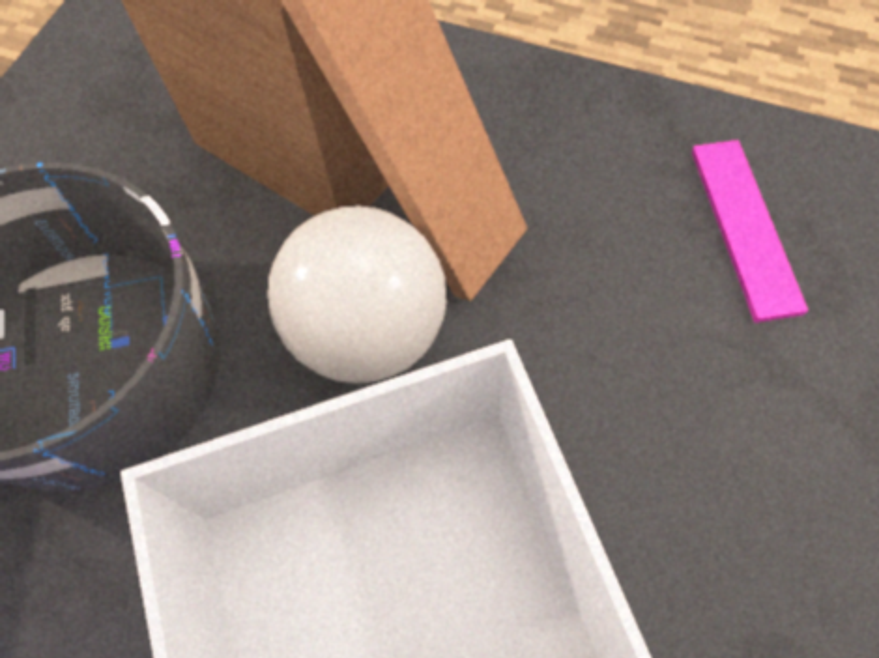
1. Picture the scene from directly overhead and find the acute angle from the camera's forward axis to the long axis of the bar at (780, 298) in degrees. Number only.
4
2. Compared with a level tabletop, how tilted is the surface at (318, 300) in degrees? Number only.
36
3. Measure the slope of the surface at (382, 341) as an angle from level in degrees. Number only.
63
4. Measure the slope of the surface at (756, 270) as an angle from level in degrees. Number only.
0
